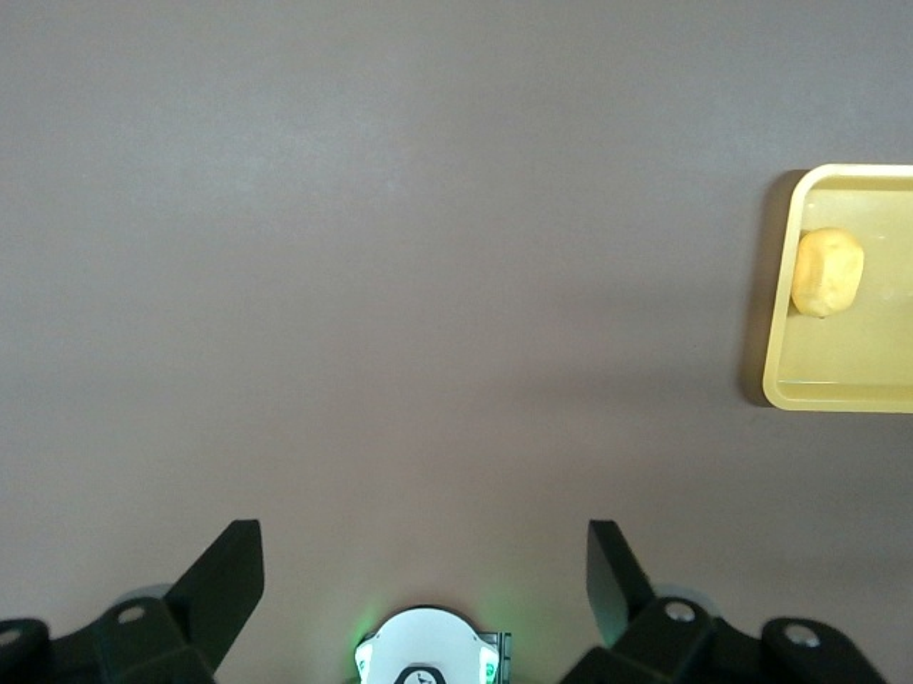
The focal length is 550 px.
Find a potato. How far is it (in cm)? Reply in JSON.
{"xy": [828, 272], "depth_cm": 53.9}
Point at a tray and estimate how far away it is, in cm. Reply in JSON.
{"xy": [840, 388], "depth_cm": 60.3}
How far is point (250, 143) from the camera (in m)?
0.558
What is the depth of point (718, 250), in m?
0.572
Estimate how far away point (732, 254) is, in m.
0.572
